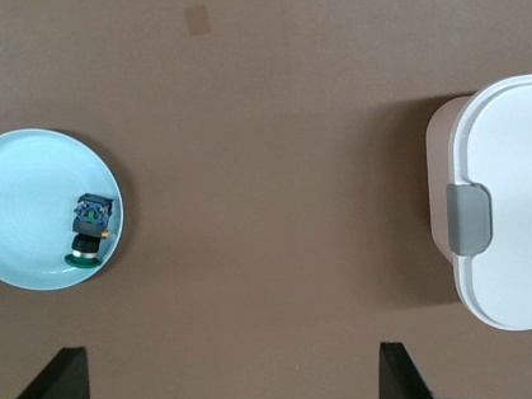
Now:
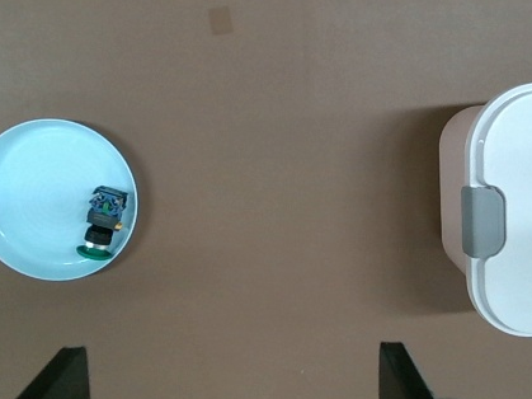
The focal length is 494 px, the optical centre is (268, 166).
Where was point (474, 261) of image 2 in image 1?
[461, 259]
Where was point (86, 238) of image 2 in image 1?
[74, 247]
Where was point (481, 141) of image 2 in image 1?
[465, 137]
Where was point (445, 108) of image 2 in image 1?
[431, 99]
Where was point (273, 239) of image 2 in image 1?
[262, 239]
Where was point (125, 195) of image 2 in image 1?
[109, 201]
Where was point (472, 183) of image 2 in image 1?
[457, 180]
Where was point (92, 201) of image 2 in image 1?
[76, 210]
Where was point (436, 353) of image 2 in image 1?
[430, 344]
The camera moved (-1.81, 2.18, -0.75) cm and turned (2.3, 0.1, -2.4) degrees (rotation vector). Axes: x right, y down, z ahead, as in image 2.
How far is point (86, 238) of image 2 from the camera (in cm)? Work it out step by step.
In image 1: (74, 247)
Lens distortion: small
With the camera's turn undone = (74, 247) rotated by (-2.3, -0.1, 2.4) degrees = (68, 259)
Disparity in y = 259 - 238 = 21 px
Pixels from centre = 259 - 166 = 93 px
Depth = (focal length * move down - pixels from centre * move ahead) / disparity = (494 * 2.18 - 93 * (-0.75)) / 21 = (1076.92 - (-69.75)) / 21 = 1146.67 / 21 = 54.6 cm
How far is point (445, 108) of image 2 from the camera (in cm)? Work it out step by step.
In image 1: (431, 99)
Lens distortion: small
With the camera's turn undone = (431, 99) rotated by (-2.3, -0.1, 2.4) degrees = (432, 126)
Disparity in y = 126 - 108 = 18 px
Pixels from centre = 126 - 166 = -40 px
Depth = (focal length * move down - pixels from centre * move ahead) / disparity = (494 * 2.18 - (-40) * (-0.75)) / 18 = (1076.92 - 30) / 18 = 1046.92 / 18 = 58.2 cm
